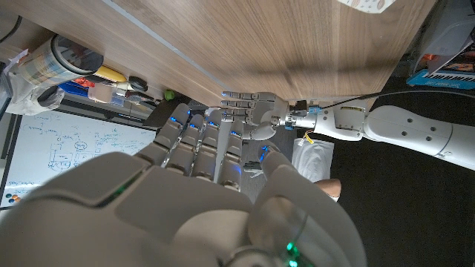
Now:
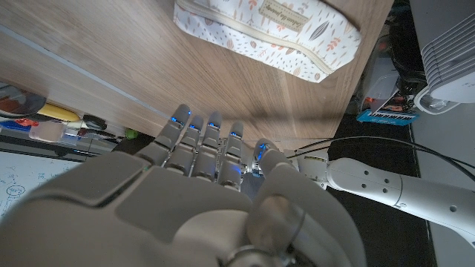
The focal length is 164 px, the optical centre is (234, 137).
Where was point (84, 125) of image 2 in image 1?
[130, 87]
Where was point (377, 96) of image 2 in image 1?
[441, 51]
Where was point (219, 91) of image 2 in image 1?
[262, 37]
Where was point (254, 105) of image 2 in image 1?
[296, 53]
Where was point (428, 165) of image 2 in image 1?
out of view
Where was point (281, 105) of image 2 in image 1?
[327, 52]
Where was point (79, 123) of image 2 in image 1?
[125, 84]
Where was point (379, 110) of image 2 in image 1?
[440, 69]
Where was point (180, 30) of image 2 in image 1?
out of view
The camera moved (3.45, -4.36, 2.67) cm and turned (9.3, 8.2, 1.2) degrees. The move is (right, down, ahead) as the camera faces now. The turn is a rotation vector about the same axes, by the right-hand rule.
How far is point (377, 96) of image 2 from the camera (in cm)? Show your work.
In image 1: (441, 51)
Lens distortion: small, but non-square pixels can throw off triangulation
Estimated depth ~ 132.8 cm
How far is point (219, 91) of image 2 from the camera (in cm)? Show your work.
In image 1: (262, 37)
Lens distortion: small, but non-square pixels can throw off triangulation
Estimated depth ~ 33.2 cm
